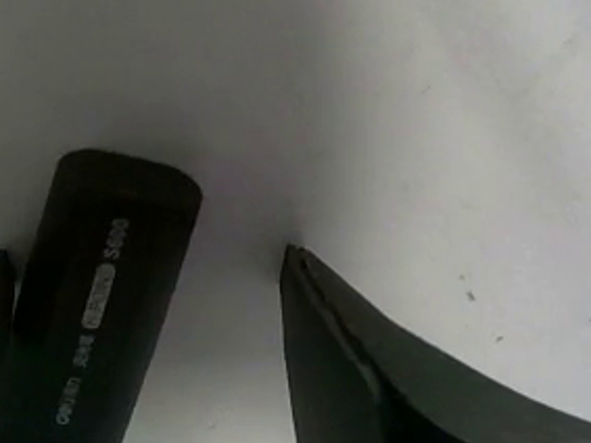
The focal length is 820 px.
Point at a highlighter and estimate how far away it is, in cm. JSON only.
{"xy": [122, 214], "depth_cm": 12.8}
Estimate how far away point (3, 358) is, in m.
0.140
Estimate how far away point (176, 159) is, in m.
0.134
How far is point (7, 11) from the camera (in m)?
0.119
